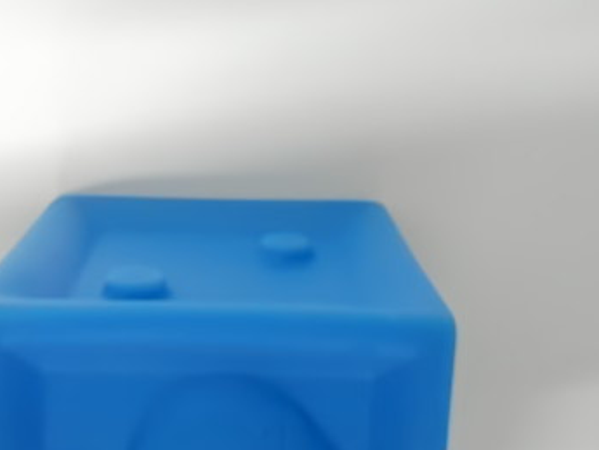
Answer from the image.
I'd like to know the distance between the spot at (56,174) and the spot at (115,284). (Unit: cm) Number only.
4
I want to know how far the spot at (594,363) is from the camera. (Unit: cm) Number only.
15
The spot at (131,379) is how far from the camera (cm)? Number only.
9
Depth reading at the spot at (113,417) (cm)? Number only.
9
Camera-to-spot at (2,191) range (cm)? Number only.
14
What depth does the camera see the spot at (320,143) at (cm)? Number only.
14
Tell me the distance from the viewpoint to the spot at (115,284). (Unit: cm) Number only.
10
